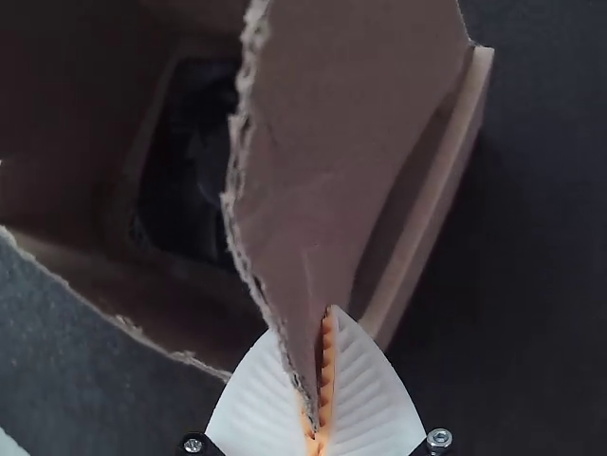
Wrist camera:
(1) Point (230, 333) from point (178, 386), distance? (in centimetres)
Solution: Somewhere around 7.5 centimeters.
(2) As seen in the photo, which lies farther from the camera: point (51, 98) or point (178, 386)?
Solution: Point (178, 386), I'd say.
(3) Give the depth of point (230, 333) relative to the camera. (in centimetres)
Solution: About 19.8 centimeters from the camera.
